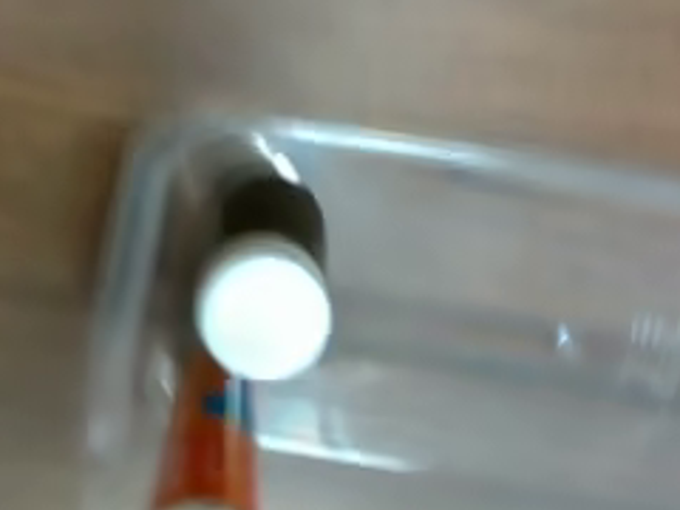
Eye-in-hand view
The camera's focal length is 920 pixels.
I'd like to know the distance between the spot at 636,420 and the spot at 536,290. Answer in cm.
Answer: roughly 6.4 cm
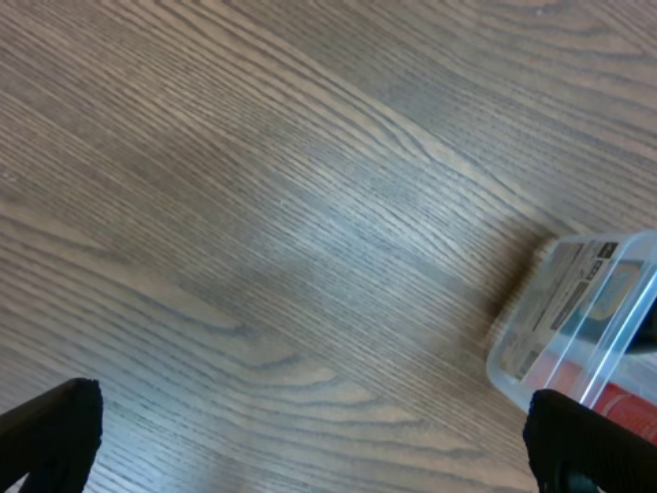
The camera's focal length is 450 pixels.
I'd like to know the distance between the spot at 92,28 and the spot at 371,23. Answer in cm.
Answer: roughly 16.5 cm
